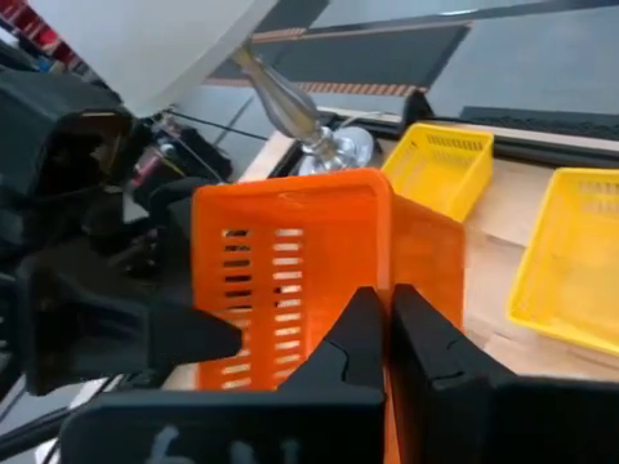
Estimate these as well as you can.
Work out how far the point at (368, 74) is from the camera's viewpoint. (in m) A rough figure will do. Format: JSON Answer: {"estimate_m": 2.34}
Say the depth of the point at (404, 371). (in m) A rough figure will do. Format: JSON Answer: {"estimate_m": 0.08}
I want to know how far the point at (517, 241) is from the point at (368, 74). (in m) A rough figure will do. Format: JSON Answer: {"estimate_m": 2.13}
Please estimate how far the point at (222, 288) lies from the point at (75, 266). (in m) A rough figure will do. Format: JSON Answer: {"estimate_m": 0.06}
